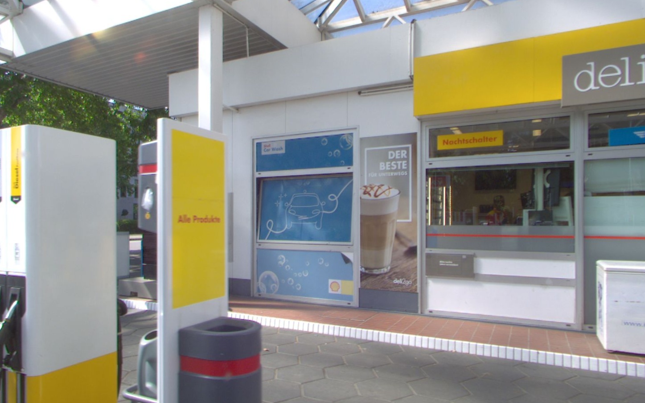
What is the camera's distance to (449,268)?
20.9 ft

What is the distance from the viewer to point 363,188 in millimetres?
7018

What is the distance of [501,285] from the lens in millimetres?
6146

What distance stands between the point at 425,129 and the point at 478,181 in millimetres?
4935

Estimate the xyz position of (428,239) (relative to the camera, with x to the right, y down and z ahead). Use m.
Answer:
(1.56, 0.55, 6.57)

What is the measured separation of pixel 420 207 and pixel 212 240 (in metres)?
5.05

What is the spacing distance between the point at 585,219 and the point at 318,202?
379 centimetres

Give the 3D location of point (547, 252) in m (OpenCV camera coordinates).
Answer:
(2.93, 0.64, 5.93)

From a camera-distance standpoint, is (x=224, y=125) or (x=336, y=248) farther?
(x=224, y=125)

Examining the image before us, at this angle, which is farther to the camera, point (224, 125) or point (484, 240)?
point (224, 125)

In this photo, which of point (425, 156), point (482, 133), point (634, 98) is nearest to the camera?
point (634, 98)

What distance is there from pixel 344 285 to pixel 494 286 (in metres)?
2.22

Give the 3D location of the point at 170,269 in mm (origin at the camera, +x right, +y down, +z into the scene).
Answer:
(-2824, 1208, 7886)

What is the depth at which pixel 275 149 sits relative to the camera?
25.4 feet

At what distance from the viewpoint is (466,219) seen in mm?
11205

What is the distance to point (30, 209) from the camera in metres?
2.04

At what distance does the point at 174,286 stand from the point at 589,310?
6.15 meters

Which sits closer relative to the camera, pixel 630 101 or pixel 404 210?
pixel 630 101

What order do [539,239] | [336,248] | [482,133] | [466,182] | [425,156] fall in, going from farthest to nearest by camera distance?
[466,182], [482,133], [336,248], [425,156], [539,239]

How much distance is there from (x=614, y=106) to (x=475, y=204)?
18.1ft

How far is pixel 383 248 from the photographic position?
269 inches

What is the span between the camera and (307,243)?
740 centimetres

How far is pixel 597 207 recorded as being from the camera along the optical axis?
228 inches
